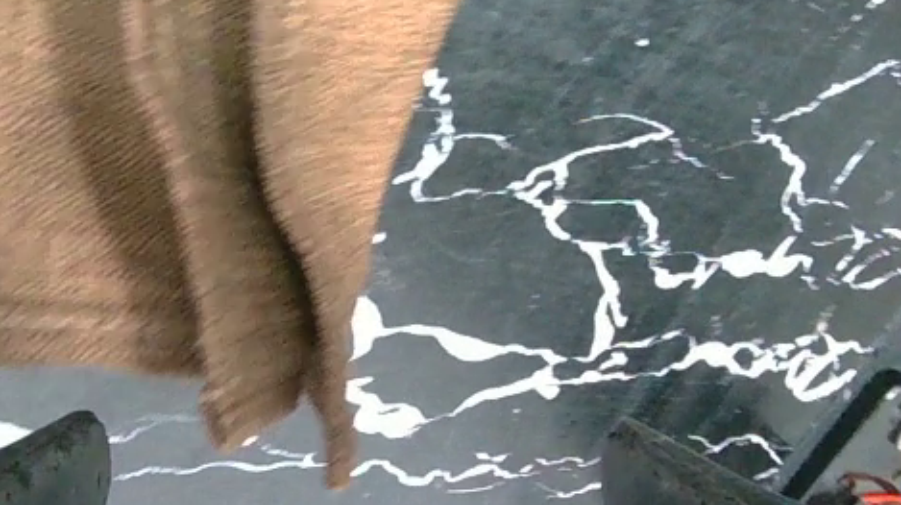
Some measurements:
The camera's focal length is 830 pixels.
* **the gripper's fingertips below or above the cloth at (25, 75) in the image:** below
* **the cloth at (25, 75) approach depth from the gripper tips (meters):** 0.023
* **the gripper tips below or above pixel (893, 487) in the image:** above
